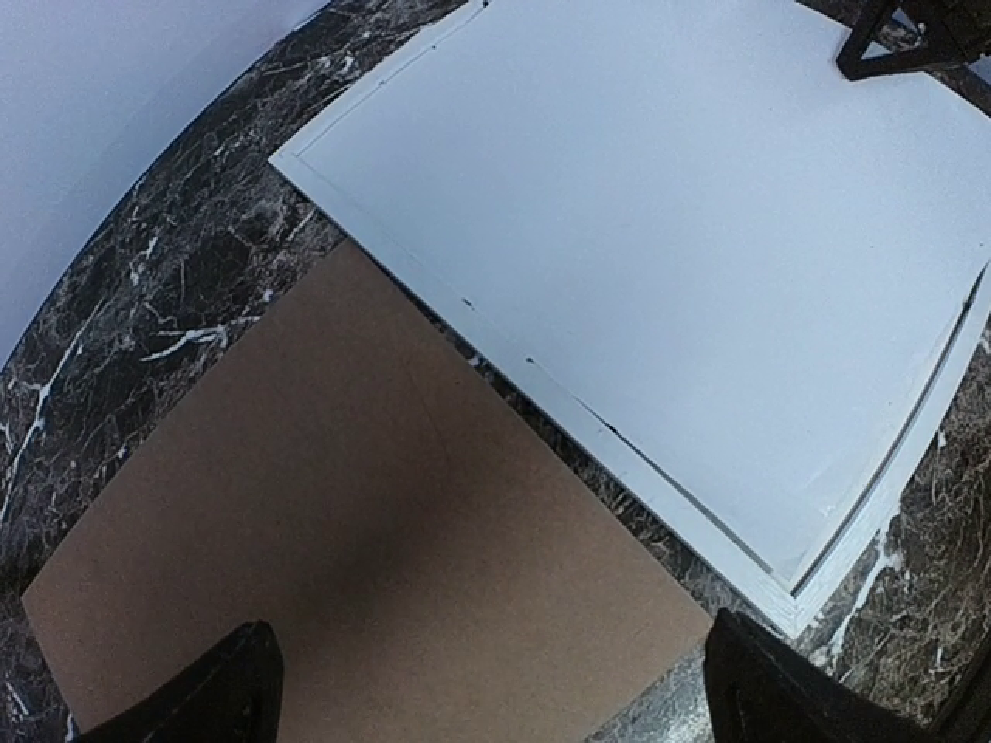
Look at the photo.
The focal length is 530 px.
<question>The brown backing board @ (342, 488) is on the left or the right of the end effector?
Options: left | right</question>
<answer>left</answer>
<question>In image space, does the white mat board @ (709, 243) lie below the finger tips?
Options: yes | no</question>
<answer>no</answer>
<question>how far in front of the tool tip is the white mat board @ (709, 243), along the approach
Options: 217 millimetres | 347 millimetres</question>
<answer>217 millimetres</answer>
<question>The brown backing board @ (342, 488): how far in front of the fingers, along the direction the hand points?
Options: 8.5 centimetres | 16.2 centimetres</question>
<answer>16.2 centimetres</answer>
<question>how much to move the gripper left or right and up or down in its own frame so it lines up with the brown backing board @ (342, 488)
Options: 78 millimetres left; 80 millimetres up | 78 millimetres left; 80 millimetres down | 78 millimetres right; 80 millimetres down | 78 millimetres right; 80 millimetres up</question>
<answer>78 millimetres left; 80 millimetres down</answer>
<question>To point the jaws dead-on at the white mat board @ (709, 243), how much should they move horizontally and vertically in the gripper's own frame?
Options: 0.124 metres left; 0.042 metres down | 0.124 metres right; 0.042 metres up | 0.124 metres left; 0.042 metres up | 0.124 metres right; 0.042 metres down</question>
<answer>0.124 metres right; 0.042 metres up</answer>
